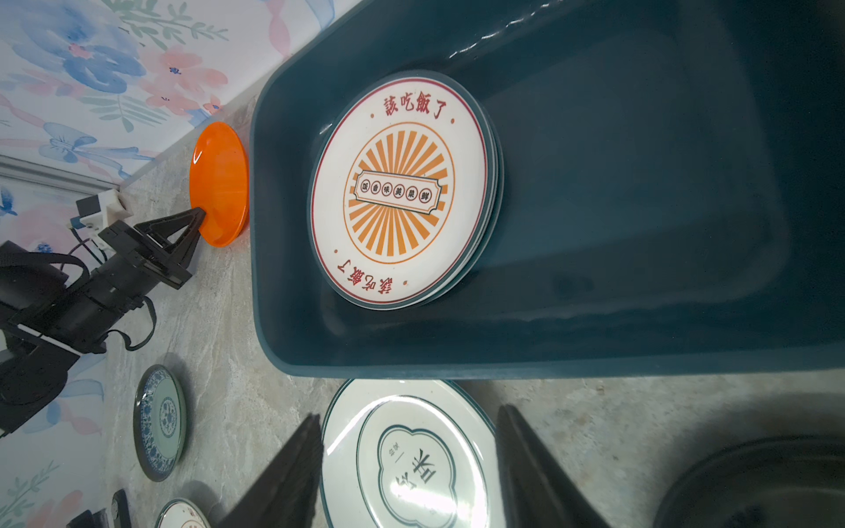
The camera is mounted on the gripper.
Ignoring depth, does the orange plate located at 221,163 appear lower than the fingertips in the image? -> no
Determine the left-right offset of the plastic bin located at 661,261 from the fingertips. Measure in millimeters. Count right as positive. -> 151
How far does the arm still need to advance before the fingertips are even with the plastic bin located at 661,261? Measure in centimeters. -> 9.6
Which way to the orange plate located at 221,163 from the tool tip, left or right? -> left
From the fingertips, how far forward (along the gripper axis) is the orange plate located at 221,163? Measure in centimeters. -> 36.5
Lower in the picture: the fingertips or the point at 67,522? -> the point at 67,522
